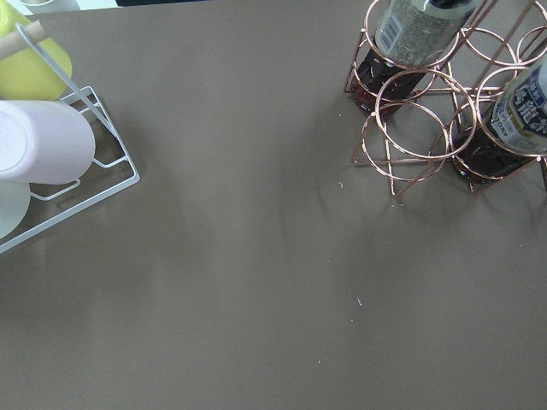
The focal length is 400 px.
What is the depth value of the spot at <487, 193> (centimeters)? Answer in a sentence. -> Looking through the camera, the spot at <487, 193> is about 44.2 cm away.
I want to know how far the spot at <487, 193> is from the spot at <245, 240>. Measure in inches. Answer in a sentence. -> The Euclidean distance from the spot at <487, 193> to the spot at <245, 240> measures 10.8 in.
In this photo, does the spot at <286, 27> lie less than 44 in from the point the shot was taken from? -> Yep
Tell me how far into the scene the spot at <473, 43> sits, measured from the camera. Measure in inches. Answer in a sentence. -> The spot at <473, 43> lies at roughly 19.4 in from the camera.
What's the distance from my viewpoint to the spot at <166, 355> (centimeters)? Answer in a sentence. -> The spot at <166, 355> has a depth from the camera of 39.8 cm.
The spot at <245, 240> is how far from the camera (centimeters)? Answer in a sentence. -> Relative to the camera, the spot at <245, 240> sits at a depth of 42.9 cm.
